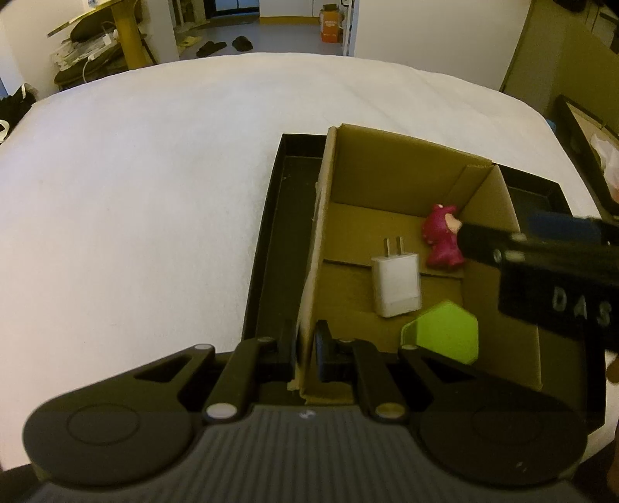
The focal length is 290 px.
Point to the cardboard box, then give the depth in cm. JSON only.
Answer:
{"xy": [387, 174], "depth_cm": 22.4}

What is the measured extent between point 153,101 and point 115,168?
0.179 meters

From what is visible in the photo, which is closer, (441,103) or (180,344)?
(180,344)

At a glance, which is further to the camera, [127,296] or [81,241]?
[81,241]

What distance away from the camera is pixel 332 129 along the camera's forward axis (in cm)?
19.2

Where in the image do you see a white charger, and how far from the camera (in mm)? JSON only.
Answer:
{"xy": [397, 284], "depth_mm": 204}

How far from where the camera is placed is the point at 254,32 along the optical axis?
66.54 inches

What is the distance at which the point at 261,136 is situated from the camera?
0.342 metres

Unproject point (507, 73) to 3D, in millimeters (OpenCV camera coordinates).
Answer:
(1107, -1013, 1033)

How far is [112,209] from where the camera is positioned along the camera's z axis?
28.2cm

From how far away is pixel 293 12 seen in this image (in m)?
1.737

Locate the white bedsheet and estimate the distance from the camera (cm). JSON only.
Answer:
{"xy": [135, 194], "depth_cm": 29.3}

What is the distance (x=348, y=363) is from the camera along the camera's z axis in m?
0.091

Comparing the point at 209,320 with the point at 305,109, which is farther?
the point at 305,109

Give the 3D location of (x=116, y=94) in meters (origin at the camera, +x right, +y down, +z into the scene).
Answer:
(-0.405, -0.351, 0.444)

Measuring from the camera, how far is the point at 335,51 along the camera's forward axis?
1.484 meters

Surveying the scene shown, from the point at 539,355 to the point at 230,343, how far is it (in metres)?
0.219

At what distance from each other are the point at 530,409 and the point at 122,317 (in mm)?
282

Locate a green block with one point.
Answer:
(445, 333)

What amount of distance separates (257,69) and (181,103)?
162mm

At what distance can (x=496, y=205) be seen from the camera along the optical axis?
0.612ft
